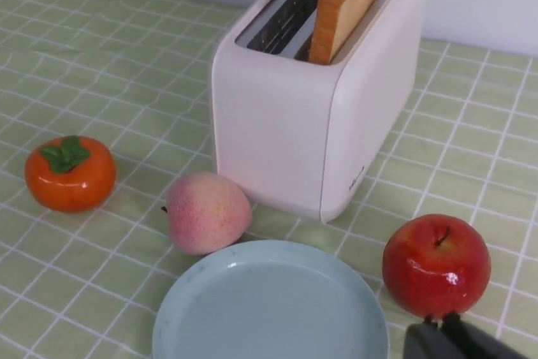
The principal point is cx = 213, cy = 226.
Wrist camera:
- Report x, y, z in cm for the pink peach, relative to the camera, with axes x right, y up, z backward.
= (-0.4, 1.6, -49.5)
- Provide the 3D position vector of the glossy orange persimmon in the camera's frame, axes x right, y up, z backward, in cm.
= (-14.1, 5.9, -56.7)
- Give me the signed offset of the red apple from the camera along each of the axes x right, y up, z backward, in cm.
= (16.5, -2.0, -43.2)
